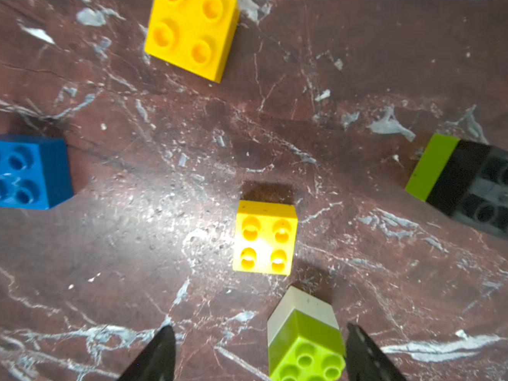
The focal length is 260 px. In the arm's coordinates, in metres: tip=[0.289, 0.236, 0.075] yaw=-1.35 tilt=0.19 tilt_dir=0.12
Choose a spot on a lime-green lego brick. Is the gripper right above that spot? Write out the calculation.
Lime-green lego brick: pixel (305, 349)
Where the gripper would land: (260, 267)
Error right in the picture ≈ 0.024 m
Error up in the picture ≈ -0.034 m
Picture right, in the arm's axes = (cos(yaw), sin(yaw)) = (cos(-1.35), sin(-1.35)) = (0.219, -0.976)
Picture up, in the arm's axes = (-sin(yaw), cos(yaw)) = (0.976, 0.219)
Move = error right × picture right + error up × picture up = 0.024 × (0.219, -0.976) + (-0.034) × (0.976, 0.219) = (-0.028, -0.031) m
Goal = tip + move = (0.289, 0.236) + (-0.028, -0.031) = (0.261, 0.205) m
Distance to move = √((-0.028)² + (-0.031)²) = 0.042 m
Lined up (within 0.02 m)? 0.042 ≥ 0.02, so no
